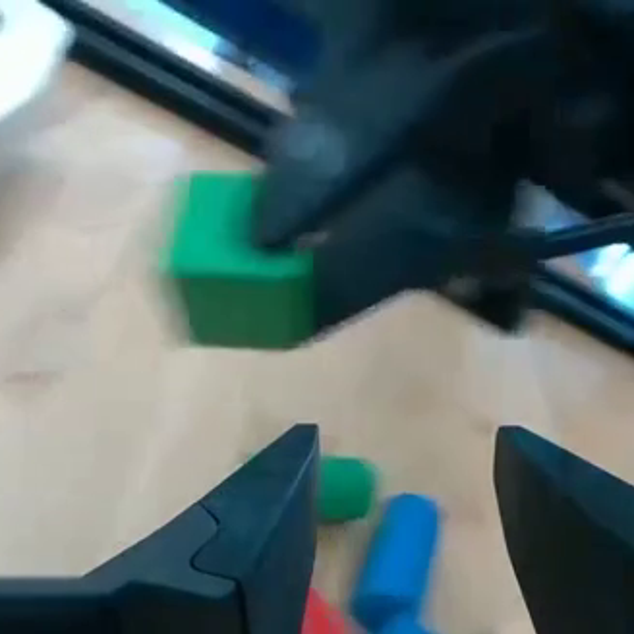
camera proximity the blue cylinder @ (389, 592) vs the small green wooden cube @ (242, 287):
the small green wooden cube
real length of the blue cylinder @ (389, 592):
0.066 metres
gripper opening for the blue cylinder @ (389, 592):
0.028 metres
